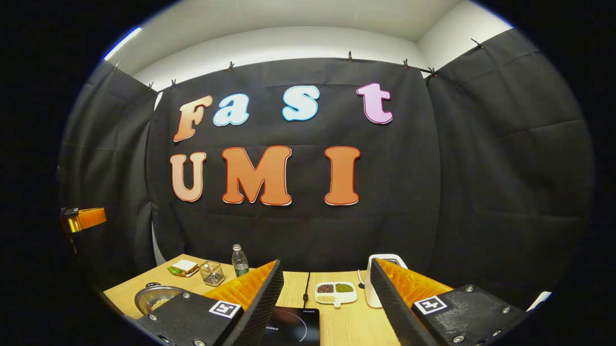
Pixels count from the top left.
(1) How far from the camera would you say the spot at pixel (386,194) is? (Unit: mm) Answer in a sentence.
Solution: Seen from the camera, the spot at pixel (386,194) lies at a depth of 795 millimetres.
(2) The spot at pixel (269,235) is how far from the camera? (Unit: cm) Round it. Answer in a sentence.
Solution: The spot at pixel (269,235) appears at a camera distance of 83 centimetres.
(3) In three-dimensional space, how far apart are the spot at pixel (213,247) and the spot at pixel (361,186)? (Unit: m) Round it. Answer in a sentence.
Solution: The direct distance between the spot at pixel (213,247) and the spot at pixel (361,186) works out to 0.87 metres.
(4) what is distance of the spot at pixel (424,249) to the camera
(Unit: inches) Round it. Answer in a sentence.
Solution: Seen from the camera, the spot at pixel (424,249) lies at a depth of 30 inches.
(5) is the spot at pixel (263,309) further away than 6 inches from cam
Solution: Nope.
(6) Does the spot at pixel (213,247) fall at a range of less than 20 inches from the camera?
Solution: Nope.
